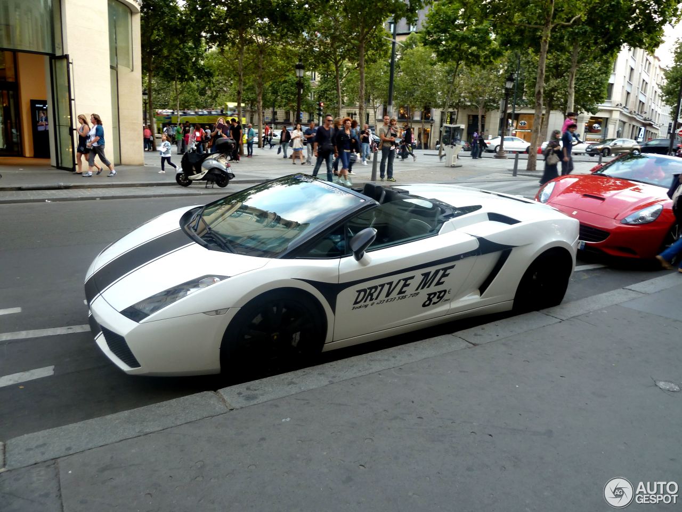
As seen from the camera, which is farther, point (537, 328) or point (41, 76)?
point (41, 76)

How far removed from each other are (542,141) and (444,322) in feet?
177

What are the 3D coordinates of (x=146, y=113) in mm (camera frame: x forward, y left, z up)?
(55969, 19190, 13992)

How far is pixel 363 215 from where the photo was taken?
13.4 ft

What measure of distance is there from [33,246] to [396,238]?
17.5 feet

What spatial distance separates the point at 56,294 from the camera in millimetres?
5367

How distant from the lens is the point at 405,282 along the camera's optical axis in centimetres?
406

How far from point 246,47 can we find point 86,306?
121 ft

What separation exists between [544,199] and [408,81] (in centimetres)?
5378

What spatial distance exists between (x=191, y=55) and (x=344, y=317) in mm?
31926

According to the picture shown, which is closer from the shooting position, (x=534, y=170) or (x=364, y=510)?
(x=364, y=510)

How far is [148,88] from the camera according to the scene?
33406 millimetres

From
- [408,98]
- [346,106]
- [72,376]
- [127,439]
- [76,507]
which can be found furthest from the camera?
[346,106]

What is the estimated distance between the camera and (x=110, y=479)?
100 inches

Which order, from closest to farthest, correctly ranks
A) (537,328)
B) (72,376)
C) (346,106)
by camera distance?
1. (72,376)
2. (537,328)
3. (346,106)

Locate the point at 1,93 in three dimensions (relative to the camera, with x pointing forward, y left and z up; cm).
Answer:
(2027, 1212, 581)

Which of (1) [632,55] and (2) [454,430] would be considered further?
(1) [632,55]

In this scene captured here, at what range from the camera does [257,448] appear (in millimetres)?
2820

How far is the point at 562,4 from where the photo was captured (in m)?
19.5

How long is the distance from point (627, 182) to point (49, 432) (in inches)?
303

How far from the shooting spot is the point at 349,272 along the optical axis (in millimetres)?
3775

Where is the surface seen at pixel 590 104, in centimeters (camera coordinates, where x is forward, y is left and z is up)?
(5091, -2237, 1359)

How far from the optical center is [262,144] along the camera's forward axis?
42281 millimetres
